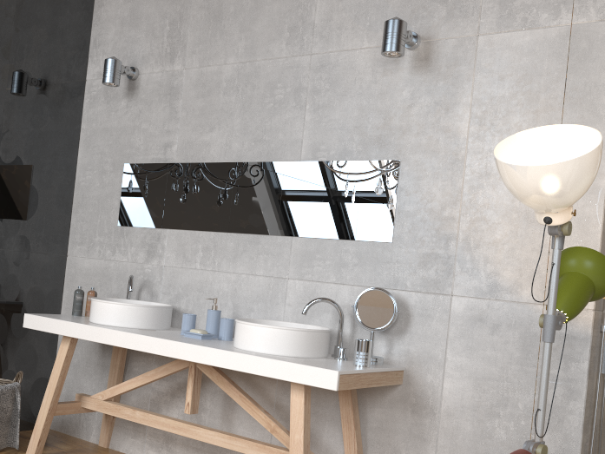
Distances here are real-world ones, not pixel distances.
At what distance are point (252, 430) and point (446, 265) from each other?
132cm

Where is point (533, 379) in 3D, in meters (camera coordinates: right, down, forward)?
(0.92, 0.61, 3.12)

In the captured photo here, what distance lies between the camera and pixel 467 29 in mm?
3462

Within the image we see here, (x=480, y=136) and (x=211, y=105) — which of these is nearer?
(x=480, y=136)

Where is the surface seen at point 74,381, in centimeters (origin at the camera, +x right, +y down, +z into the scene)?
(-141, 96, 465)

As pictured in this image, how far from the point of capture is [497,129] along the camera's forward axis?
3.33 meters

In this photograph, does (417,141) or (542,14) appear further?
(417,141)

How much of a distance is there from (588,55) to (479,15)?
998mm

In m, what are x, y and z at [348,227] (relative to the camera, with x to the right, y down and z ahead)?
(0.22, 0.00, 3.67)

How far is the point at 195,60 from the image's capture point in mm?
4367

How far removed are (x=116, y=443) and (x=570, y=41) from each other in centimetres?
324

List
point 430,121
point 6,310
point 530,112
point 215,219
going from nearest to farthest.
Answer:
point 530,112 < point 430,121 < point 215,219 < point 6,310

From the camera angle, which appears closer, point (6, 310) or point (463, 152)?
point (463, 152)

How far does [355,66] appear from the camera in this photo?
3.76 metres

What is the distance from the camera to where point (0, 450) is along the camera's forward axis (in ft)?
13.2

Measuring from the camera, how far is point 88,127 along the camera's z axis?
4.84 m

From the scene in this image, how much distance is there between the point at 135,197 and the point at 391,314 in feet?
6.08

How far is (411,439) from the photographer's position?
11.1ft

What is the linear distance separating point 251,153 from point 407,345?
133 centimetres

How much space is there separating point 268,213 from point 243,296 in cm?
45

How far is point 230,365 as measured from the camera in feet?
10.7

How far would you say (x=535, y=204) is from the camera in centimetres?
201

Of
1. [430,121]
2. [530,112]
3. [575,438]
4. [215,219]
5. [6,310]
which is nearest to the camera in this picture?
[575,438]
